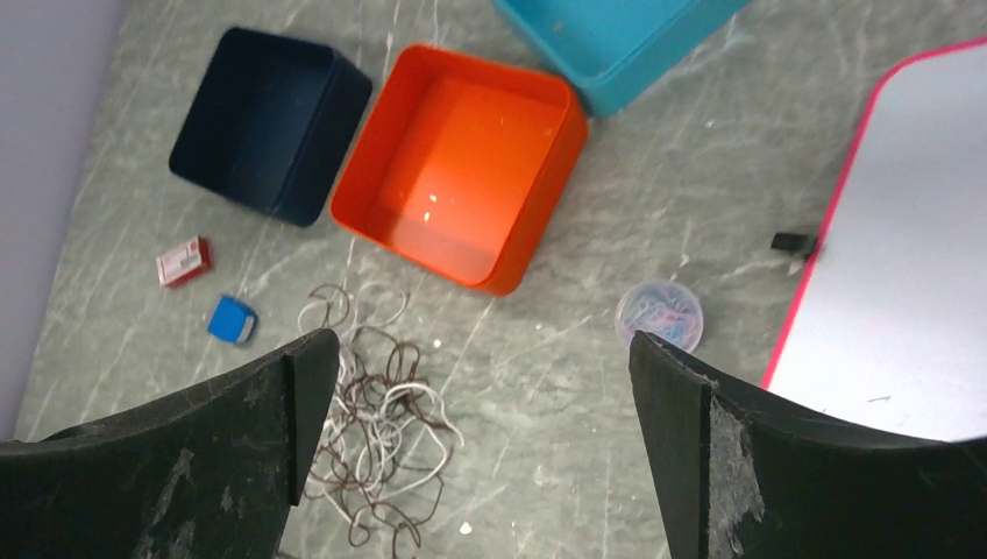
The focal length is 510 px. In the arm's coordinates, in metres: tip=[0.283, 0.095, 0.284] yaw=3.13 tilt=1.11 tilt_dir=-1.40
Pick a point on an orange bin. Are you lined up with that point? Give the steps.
Orange bin: pixel (470, 140)
Going straight down, the gripper lands at: (621, 366)
Error right in the image ≈ -0.133 m
Error up in the image ≈ 0.217 m
Image right, in the arm's axes = (cos(yaw), sin(yaw)) = (cos(3.13), sin(3.13)) = (-1.000, 0.012)
Image up, in the arm's axes = (-sin(yaw), cos(yaw)) = (-0.012, -1.000)
Move = error right × image right + error up × image up = -0.133 × (-1.000, 0.012) + 0.217 × (-0.012, -1.000) = (0.130, -0.219) m
Target = tip + move = (0.283, 0.095) + (0.130, -0.219) = (0.413, -0.124) m
Distance to move = √(0.130² + (-0.219)²) = 0.255 m
Lined up (within 0.02 m)? 0.255 ≥ 0.02, so no
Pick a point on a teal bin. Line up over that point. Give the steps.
Teal bin: pixel (611, 43)
Going straight down, the gripper lands at: (621, 366)
Error right in the image ≈ 0.007 m
Error up in the image ≈ 0.286 m
Image right, in the arm's axes = (cos(yaw), sin(yaw)) = (cos(3.13), sin(3.13)) = (-1.000, 0.012)
Image up, in the arm's axes = (-sin(yaw), cos(yaw)) = (-0.012, -1.000)
Move = error right × image right + error up × image up = 0.007 × (-1.000, 0.012) + 0.286 × (-0.012, -1.000) = (-0.010, -0.286) m
Target = tip + move = (0.283, 0.095) + (-0.010, -0.286) = (0.273, -0.191) m
Distance to move = √((-0.010)² + (-0.286)²) = 0.286 m
Lined up to begin with (within 0.02 m)? 0.286 ≥ 0.02, so no
